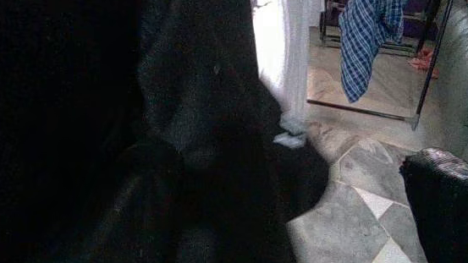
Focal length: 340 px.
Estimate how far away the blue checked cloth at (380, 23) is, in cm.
91.9
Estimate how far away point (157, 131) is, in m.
0.093
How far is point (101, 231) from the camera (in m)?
0.059
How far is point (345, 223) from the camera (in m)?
1.021
